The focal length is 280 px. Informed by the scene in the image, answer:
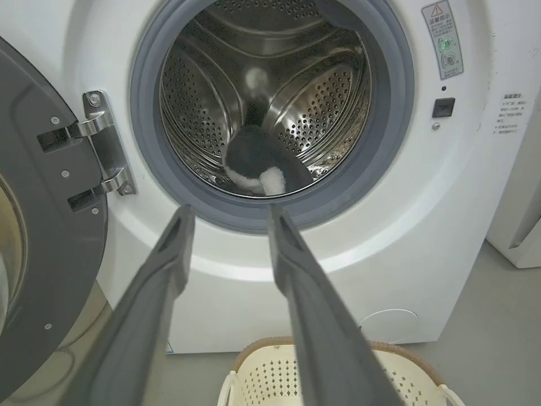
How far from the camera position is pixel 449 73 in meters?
0.33

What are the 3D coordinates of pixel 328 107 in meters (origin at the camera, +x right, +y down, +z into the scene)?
(0.144, -0.241, 0.717)

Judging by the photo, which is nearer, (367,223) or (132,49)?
(132,49)

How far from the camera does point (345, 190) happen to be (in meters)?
0.40

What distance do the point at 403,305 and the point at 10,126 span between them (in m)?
0.61

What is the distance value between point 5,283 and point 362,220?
0.42 metres

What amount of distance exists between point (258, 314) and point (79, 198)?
0.35 metres

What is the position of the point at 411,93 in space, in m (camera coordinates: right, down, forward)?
(0.162, -0.127, 0.335)

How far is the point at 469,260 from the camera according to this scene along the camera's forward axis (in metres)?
0.46

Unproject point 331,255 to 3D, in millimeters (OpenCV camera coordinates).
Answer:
(95, 84, 458)

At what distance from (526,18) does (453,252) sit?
0.31 m

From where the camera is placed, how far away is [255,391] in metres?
0.48

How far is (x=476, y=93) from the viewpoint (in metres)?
0.33

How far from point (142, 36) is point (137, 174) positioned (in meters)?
0.17

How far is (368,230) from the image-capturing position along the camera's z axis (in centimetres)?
43.9

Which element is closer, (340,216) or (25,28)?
(25,28)

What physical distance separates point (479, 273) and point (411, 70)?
0.67 meters

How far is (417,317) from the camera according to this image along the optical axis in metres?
0.53

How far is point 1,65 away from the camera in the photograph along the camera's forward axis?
210 mm

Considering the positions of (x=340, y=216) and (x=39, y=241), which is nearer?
(x=39, y=241)

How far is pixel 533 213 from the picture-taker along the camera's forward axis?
27.21 inches

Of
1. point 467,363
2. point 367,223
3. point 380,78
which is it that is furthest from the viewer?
point 467,363

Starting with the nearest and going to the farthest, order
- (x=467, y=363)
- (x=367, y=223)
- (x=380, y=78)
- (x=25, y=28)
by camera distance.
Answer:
(x=25, y=28) < (x=380, y=78) < (x=367, y=223) < (x=467, y=363)
